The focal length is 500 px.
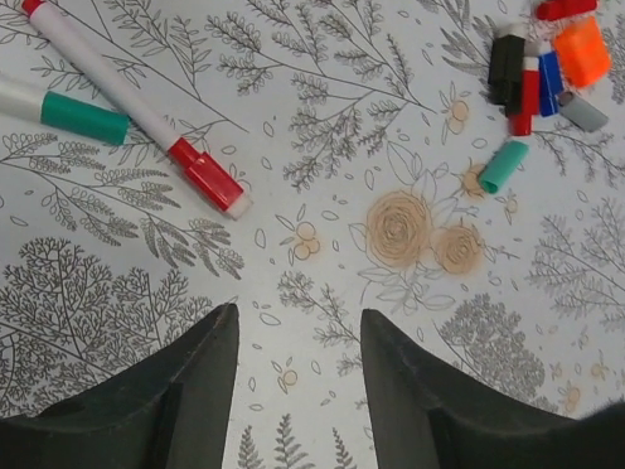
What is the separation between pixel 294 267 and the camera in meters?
0.235

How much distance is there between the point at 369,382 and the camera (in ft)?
0.440

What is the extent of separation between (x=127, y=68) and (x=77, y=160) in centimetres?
4.2

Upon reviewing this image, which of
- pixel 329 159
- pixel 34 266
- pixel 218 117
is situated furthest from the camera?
pixel 329 159

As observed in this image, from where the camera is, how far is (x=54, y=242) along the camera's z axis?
0.637 feet

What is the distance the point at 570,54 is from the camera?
11.03 inches

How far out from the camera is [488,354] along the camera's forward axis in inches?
11.31

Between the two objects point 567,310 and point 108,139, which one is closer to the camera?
point 108,139

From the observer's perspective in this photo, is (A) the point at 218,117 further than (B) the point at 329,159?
No

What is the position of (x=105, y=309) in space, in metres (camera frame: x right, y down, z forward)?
(-0.087, 0.031, 0.203)

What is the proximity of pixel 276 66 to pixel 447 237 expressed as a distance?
0.126m

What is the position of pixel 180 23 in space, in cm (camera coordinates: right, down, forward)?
(-5.5, -8.7, 20.7)

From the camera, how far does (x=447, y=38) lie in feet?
0.848

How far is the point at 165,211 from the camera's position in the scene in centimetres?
21.0

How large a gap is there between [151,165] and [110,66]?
4.1 centimetres

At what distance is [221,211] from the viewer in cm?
22.0

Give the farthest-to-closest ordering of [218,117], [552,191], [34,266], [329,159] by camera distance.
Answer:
[552,191], [329,159], [218,117], [34,266]

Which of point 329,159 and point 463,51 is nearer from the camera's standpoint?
point 329,159

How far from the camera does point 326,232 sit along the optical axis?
241mm

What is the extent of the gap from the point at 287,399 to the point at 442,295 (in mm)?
101

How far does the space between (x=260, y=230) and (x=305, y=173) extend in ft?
0.112

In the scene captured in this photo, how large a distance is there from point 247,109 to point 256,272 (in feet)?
0.241

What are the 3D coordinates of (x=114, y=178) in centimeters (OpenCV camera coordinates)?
(-8.1, -2.3, 20.1)
